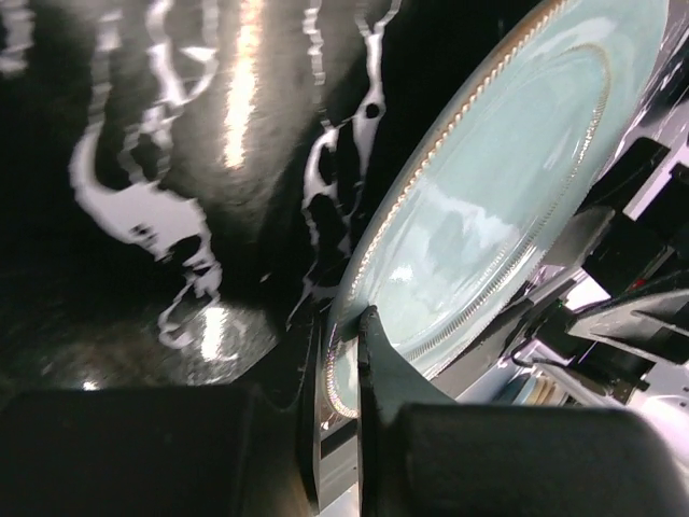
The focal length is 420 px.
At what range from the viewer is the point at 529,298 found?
503mm

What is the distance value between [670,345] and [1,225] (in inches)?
12.59

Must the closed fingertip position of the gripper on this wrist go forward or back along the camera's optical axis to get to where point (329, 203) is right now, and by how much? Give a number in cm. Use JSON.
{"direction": "back", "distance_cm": 2.1}

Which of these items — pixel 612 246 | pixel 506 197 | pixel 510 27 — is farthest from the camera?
pixel 612 246

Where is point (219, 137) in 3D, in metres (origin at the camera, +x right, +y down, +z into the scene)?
(-0.027, -0.026, 0.088)

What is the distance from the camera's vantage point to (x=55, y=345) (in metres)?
0.091

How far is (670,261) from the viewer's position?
0.276 meters

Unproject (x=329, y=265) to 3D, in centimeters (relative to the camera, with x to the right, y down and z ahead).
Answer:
(-0.6, 0.1, 14.9)

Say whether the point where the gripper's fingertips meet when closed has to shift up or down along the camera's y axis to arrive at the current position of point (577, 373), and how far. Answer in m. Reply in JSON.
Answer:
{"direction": "down", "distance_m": 0.126}

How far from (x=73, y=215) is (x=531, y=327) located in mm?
590

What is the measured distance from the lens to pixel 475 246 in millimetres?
221

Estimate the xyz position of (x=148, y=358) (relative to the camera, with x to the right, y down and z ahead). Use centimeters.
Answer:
(-5.4, 2.6, 11.4)

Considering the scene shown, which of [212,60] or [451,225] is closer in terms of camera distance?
[212,60]

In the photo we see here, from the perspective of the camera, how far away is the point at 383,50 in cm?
10.5

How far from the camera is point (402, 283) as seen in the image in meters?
0.190

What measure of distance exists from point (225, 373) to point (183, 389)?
4.56 inches

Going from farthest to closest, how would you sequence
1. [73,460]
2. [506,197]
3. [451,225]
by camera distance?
[506,197] > [451,225] > [73,460]

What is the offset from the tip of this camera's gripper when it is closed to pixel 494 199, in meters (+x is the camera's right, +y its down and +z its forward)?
(0.074, -0.050, 0.055)

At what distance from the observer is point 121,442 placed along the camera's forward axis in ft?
0.101

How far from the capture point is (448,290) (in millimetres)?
229

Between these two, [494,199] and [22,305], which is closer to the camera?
[22,305]

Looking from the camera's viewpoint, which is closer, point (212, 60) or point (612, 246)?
point (212, 60)

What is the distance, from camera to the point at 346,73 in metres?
0.102

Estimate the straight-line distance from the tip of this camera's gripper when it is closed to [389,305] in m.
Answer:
0.048

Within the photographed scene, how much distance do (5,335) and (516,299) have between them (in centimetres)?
45.4

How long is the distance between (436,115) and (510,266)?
159 millimetres
